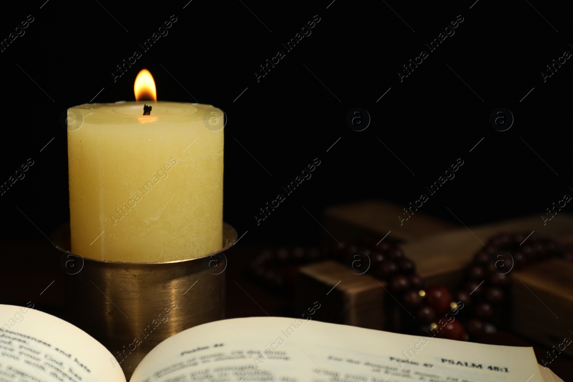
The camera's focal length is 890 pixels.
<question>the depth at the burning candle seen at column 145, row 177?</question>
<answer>Around 13.8in.</answer>
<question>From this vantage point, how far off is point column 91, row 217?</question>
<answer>Looks like 14.1in.</answer>
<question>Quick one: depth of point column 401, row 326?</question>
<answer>It's roughly 17.0in from the lens.</answer>
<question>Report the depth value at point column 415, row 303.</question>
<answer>Maybe 16.4in.</answer>
